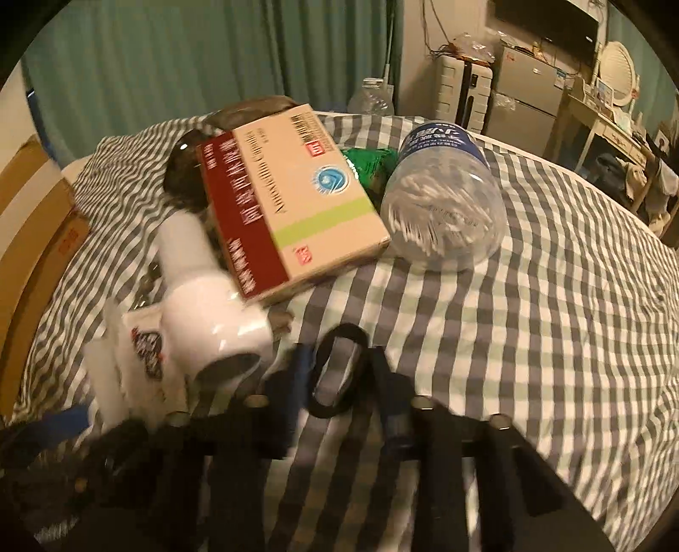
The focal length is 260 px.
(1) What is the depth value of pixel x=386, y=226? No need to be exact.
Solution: About 128 mm
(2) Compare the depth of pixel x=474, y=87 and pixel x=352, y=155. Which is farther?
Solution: Pixel x=474, y=87
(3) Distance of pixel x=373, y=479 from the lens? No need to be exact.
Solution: About 88 mm
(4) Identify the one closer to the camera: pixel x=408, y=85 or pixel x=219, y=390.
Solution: Pixel x=219, y=390
